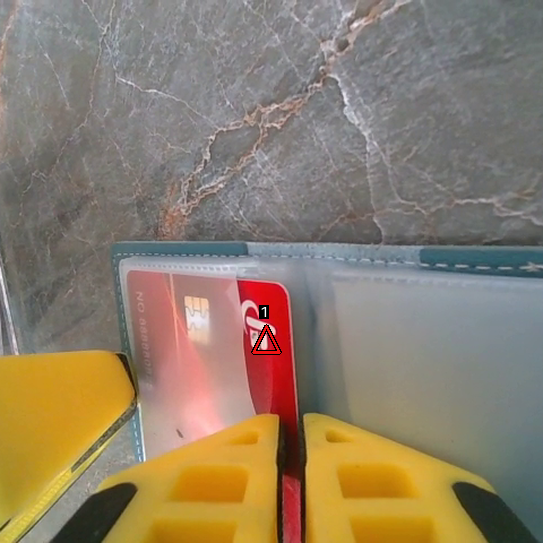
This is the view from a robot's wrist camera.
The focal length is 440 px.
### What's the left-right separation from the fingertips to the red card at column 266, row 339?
0.6 cm to the left

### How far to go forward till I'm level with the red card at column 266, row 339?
0.5 cm

